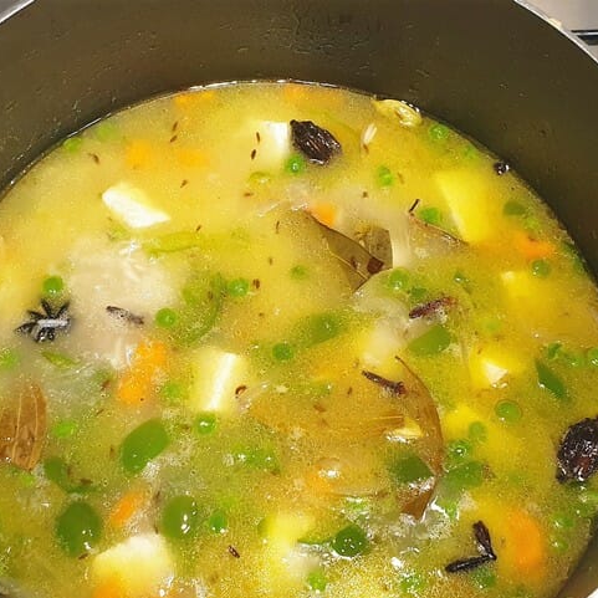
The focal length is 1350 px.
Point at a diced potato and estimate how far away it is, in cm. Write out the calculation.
Position in the image: (136, 565)
Endpoints: (91, 572), (172, 560)
Apparent span = √((172 - 91)² + (572 - 560)²) = 82 px
Real span ≈ 2.5 cm
Depth = focal length × real span / apparent span = 1350 × 2.5 / 82 = 41.2 cm
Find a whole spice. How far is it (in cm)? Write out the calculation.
Position in the image: (19, 429)
Endpoints: (10, 463), (31, 383)
Apparent span = √((31 - 10)² + (463 - 383)²) = 83 px
Real span ≈ 2.6 cm
Depth = focal length × real span / apparent span = 1350 × 2.6 / 83 = 42.3 cm
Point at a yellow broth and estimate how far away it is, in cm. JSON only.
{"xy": [272, 397], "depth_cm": 43.4}
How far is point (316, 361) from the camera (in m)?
0.441
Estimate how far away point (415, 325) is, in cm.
44.9
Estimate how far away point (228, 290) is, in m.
0.451
